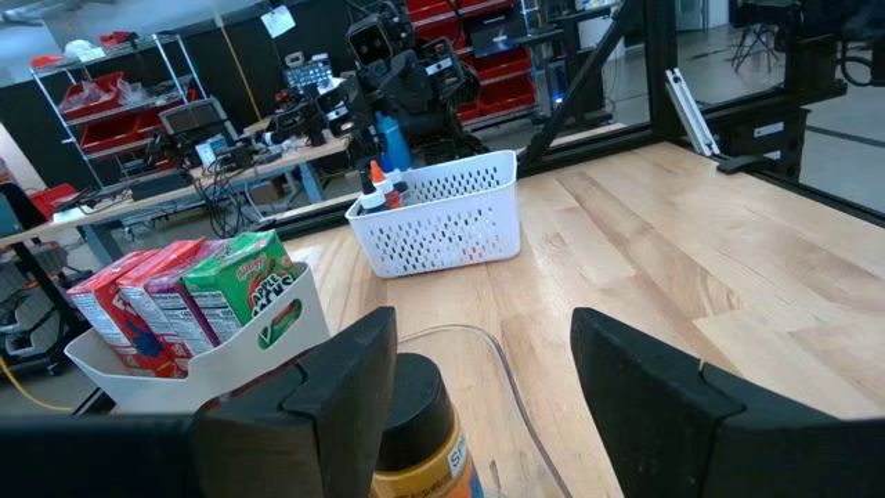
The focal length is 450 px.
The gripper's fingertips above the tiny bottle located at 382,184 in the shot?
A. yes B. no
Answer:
B.
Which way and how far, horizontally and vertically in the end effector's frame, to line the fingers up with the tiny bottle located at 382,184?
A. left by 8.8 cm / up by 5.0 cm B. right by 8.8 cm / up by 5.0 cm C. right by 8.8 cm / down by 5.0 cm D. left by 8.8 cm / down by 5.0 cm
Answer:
D.
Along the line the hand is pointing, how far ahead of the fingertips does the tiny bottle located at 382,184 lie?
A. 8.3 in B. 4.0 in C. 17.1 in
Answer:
C.
